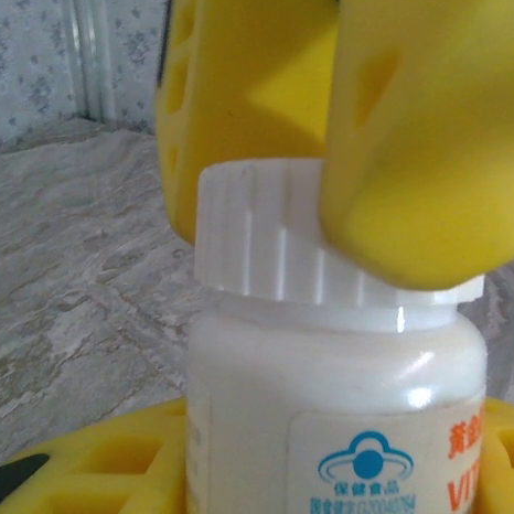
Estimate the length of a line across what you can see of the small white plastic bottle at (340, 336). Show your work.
True size: about 4.0 cm
Endpoints: (189, 336), (481, 336)
Apparent size = 481 - 189 = 292 px
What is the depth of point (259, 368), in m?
0.048
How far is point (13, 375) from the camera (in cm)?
29.0
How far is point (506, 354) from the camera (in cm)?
39.5
